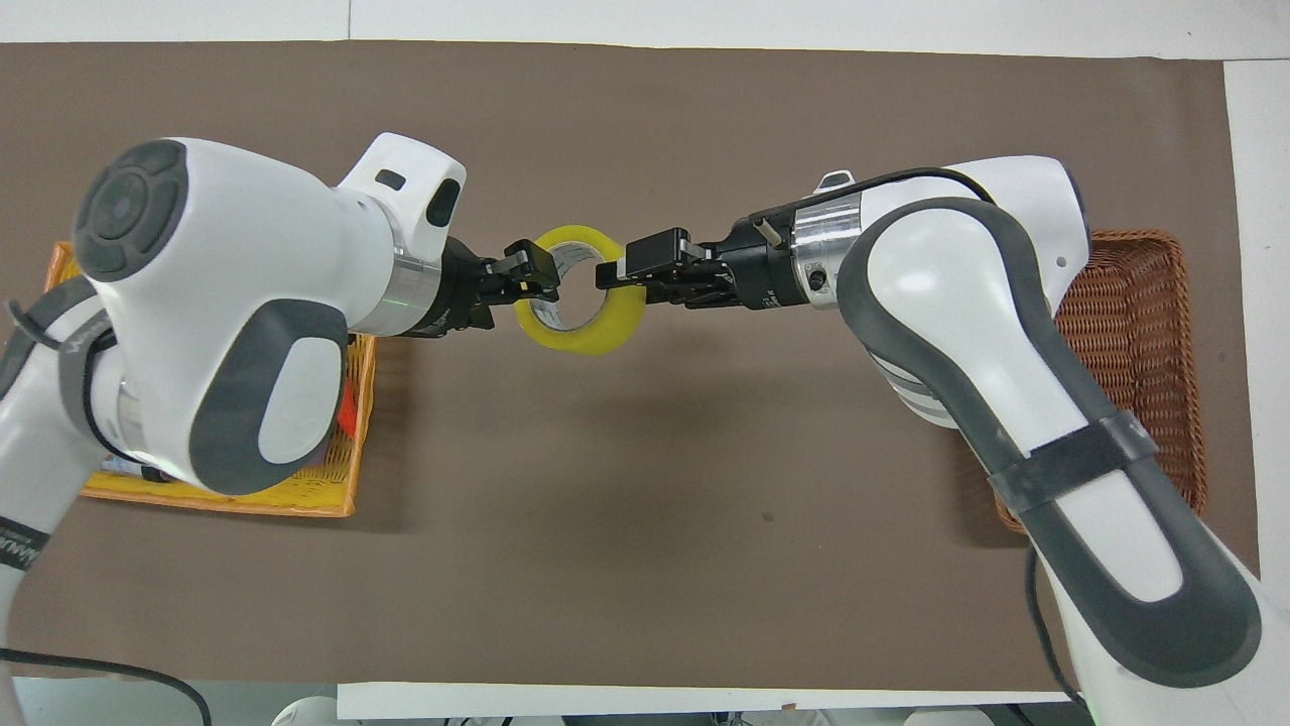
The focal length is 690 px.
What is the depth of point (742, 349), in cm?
85.3
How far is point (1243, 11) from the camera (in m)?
0.893
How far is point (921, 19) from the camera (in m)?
0.894
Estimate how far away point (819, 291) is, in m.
0.500
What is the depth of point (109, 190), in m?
0.305
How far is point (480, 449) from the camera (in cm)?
84.5
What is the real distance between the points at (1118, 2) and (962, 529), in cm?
71.2
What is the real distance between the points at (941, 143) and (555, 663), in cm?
80.1
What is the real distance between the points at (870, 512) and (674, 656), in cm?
29.2
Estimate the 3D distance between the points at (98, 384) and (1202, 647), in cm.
51.4
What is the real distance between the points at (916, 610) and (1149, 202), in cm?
59.4
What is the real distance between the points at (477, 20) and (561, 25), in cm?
10.9
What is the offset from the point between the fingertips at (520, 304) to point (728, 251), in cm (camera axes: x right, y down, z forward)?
17.7, -3.1, -10.7
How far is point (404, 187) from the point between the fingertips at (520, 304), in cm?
21.2
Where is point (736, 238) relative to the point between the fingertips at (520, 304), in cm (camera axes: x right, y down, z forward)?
18.3, -4.0, -10.7
